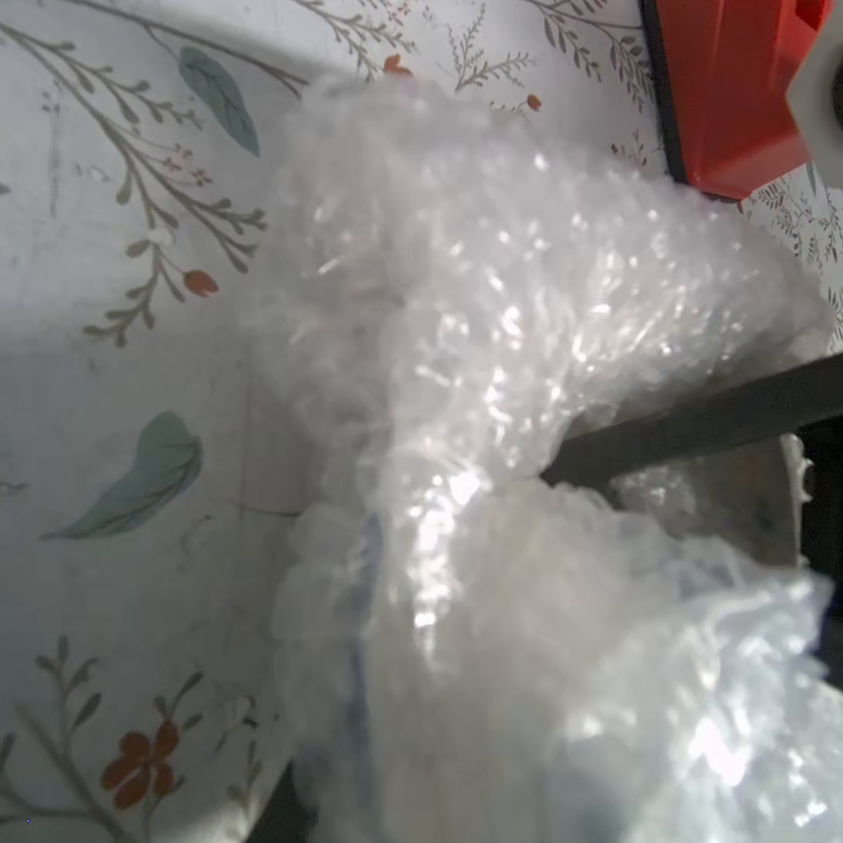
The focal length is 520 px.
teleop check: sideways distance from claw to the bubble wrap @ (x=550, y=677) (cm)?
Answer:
1.5 right
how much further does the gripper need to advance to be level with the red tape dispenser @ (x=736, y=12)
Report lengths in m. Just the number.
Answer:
0.191
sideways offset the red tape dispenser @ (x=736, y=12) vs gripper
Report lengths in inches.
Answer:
4.8 right
